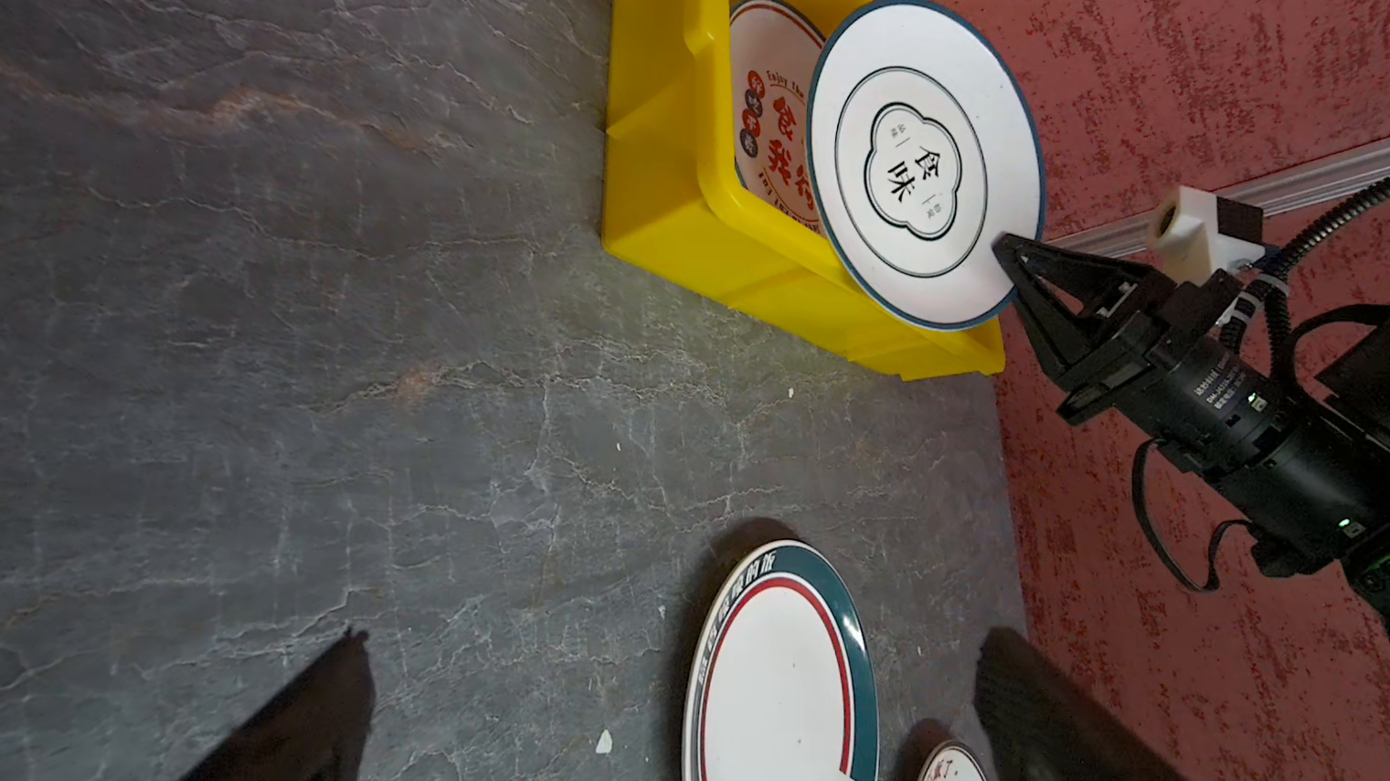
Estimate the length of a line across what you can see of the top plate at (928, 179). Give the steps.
Actual size ≈ 18.1 cm
Edge pixels: (880, 0), (971, 326)
Apparent size = √((971 - 880)² + (326 - 0)²) = 338 px
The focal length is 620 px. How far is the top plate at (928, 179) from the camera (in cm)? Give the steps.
Depth = focal length × actual size / apparent size = 620 × 18.1 / 338 = 33.2 cm
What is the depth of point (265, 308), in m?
0.22
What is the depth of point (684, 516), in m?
0.34
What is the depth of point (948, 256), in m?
0.36
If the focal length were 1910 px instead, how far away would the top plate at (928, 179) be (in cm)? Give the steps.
Depth = focal length × actual size / apparent size = 1910 × 18.1 / 338 = 102.3 cm
